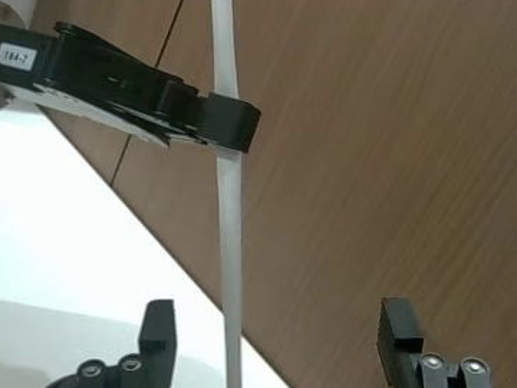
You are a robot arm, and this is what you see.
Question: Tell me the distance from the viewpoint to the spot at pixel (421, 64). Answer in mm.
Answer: 469

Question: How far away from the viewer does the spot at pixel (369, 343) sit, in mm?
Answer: 495

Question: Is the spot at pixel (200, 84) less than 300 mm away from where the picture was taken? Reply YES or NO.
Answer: NO

